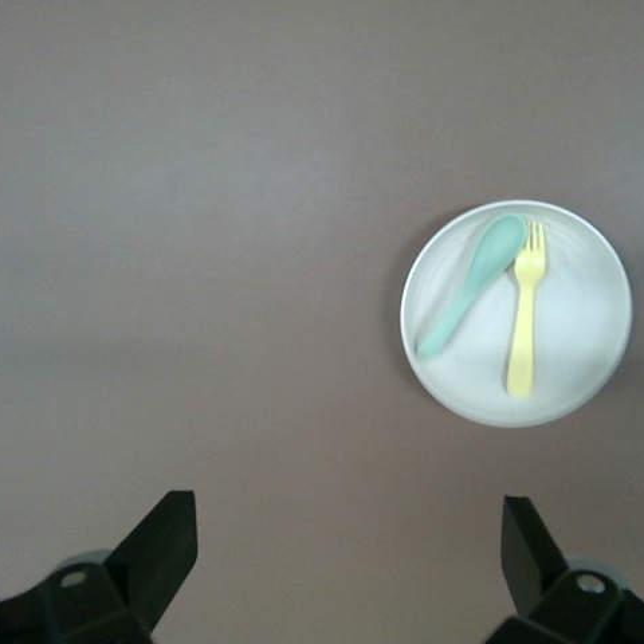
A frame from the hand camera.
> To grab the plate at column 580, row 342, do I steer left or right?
Right.
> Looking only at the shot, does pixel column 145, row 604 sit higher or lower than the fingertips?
Lower.
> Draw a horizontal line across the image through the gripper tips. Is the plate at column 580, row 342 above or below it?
Above.
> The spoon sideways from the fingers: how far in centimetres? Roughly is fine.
Right by 9 cm.
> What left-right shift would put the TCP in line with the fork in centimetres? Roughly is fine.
Right by 14 cm.
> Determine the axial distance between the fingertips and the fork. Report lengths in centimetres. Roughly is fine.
30 cm.
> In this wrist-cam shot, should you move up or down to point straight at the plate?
Up.
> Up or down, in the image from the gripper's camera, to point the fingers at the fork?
Up.
